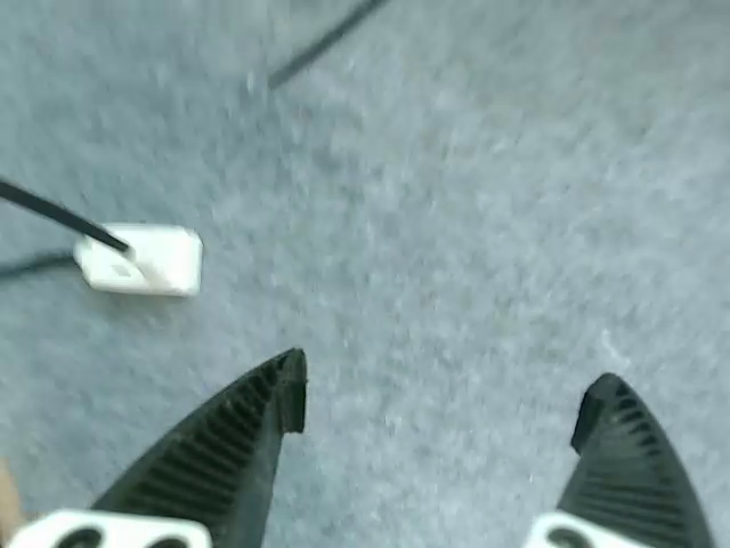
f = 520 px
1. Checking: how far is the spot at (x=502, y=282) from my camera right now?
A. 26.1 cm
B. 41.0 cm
A. 26.1 cm
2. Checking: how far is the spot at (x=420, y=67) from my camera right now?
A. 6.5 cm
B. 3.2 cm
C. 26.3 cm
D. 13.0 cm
C. 26.3 cm
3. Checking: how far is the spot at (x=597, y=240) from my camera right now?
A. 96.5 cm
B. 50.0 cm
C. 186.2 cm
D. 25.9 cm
D. 25.9 cm
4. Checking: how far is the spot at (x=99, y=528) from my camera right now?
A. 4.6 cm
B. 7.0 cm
B. 7.0 cm
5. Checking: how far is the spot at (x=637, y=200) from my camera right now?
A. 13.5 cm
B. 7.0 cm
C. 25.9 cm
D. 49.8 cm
C. 25.9 cm
